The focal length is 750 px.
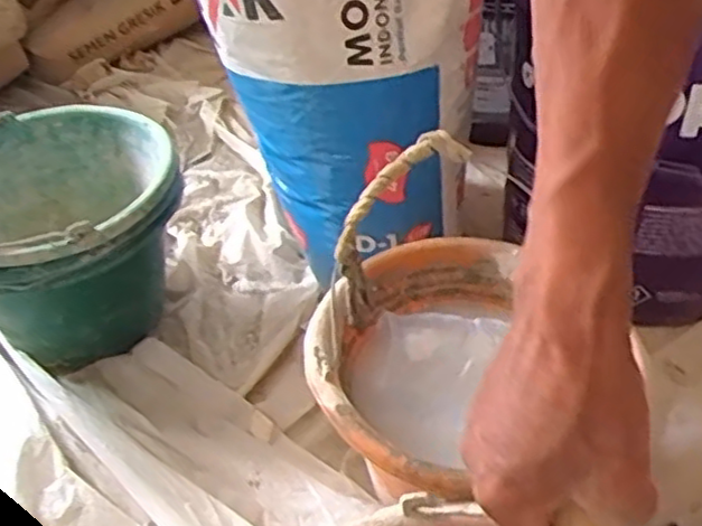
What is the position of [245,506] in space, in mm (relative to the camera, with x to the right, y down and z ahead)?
(-89, 206, 636)

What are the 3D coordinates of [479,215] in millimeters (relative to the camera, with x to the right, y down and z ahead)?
(165, -61, 976)

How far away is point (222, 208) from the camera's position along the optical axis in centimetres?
99.4

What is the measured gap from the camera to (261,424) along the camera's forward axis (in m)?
0.713

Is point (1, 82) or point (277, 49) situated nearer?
point (277, 49)

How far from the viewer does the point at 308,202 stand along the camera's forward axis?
2.469 feet

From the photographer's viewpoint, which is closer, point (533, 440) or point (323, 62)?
point (533, 440)

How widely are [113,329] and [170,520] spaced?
0.750 feet

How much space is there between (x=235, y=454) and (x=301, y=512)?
10.7 cm

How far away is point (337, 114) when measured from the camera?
0.663 m

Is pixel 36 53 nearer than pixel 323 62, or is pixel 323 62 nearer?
pixel 323 62

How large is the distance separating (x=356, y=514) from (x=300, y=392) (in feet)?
0.555

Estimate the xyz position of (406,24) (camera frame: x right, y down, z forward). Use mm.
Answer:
(47, -199, 631)

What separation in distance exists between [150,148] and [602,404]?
60.4 cm

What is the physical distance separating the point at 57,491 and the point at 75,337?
0.166 meters

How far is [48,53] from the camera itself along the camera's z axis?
1256 millimetres

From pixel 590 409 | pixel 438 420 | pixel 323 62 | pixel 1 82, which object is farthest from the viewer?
pixel 1 82

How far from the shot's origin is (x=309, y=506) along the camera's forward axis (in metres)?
0.603

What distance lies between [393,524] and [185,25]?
113.5cm

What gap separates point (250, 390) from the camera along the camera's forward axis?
2.497ft

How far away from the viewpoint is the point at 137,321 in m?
0.786

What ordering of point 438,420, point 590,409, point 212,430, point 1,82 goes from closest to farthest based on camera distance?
1. point 590,409
2. point 438,420
3. point 212,430
4. point 1,82

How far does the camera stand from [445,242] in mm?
663
